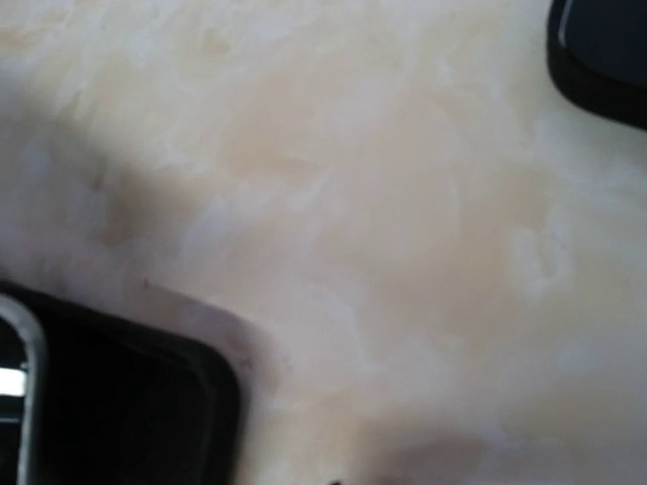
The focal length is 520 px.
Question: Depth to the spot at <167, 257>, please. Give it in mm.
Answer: The camera is 131 millimeters from the spot at <167, 257>.

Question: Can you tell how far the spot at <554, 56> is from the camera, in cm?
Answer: Its depth is about 10.1 centimeters.

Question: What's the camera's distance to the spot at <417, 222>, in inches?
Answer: 4.4 inches, roughly.

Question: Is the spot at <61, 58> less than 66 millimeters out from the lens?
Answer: No

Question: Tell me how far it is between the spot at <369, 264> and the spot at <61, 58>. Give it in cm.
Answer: Estimated: 13.4 centimeters.

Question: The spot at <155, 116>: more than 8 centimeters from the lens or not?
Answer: Yes

